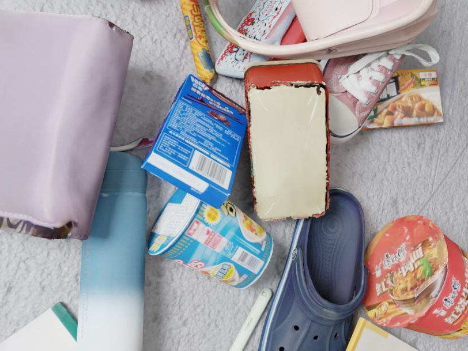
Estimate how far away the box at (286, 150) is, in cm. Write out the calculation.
Opposite edges: (284, 60), (294, 219)
Actual size ≈ 17.0 cm
Size in pixels = √((294 - 284)² + (219 - 60)²) = 159 px
Focal length ≈ 530 px
Distance = focal length · actual size / size in pixels = 530 · 17.0 / 159 = 56.7 cm
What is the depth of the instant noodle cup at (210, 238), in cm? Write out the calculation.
Opposite edges: (158, 215), (270, 258)
Actual size ≈ 12.9 cm
Size in pixels = √((270 - 158)² + (258 - 215)²) = 120 px
Distance = focal length · actual size / size in pixels = 530 · 12.9 / 120 = 57.0 cm
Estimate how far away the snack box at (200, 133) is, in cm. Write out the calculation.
Opposite edges: (224, 95), (178, 188)
Actual size ≈ 11.0 cm
Size in pixels = √((224 - 178)² + (188 - 95)²) = 104 px
Distance = focal length · actual size / size in pixels = 530 · 11.0 / 104 = 56.1 cm
